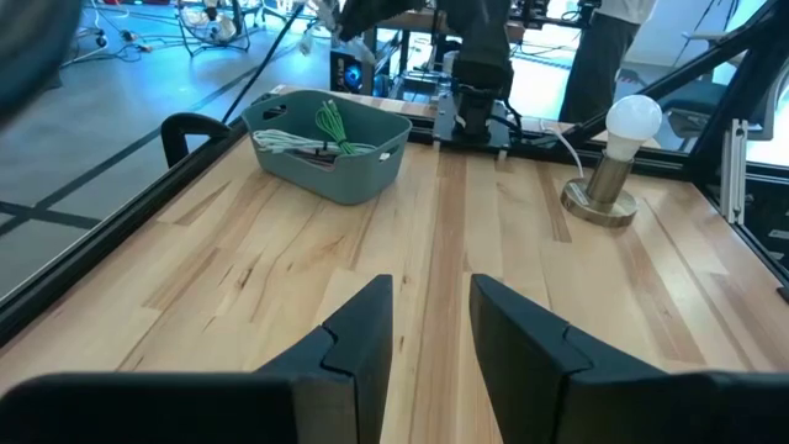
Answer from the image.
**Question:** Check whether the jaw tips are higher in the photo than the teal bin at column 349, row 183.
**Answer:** no

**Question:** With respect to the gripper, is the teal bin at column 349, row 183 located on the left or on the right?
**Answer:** left

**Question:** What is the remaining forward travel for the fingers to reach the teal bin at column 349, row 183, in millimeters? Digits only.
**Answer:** 371

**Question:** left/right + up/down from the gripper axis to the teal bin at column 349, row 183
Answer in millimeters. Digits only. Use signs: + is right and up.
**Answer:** (-69, -60)

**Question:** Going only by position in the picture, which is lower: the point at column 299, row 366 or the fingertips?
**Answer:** the point at column 299, row 366

